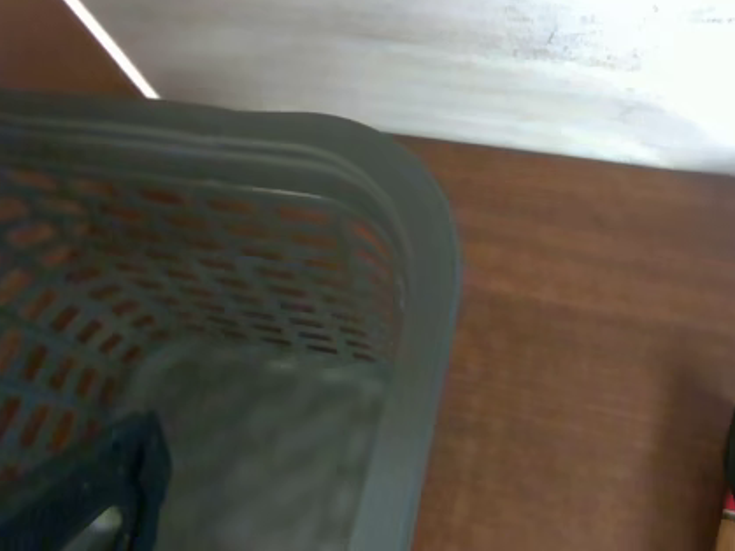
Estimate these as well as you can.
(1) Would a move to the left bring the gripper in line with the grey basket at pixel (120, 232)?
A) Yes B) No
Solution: A
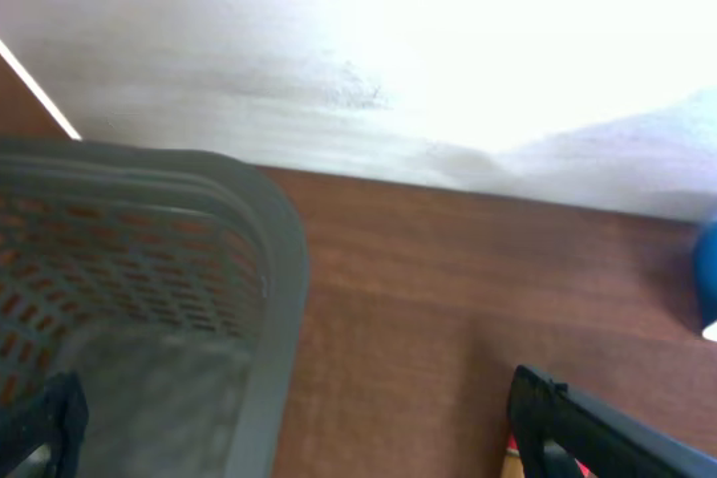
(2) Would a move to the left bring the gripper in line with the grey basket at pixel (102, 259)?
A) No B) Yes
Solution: B
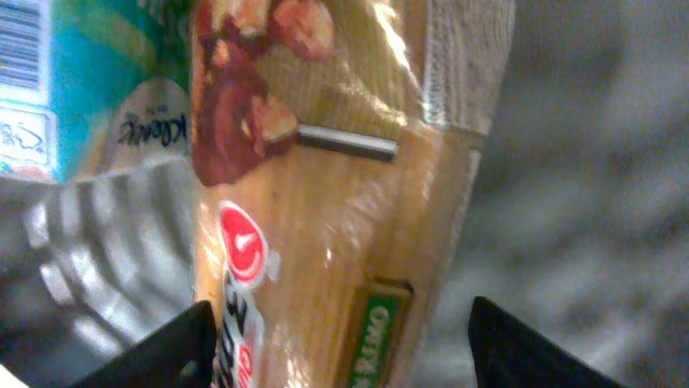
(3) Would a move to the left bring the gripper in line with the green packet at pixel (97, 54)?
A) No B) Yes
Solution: B
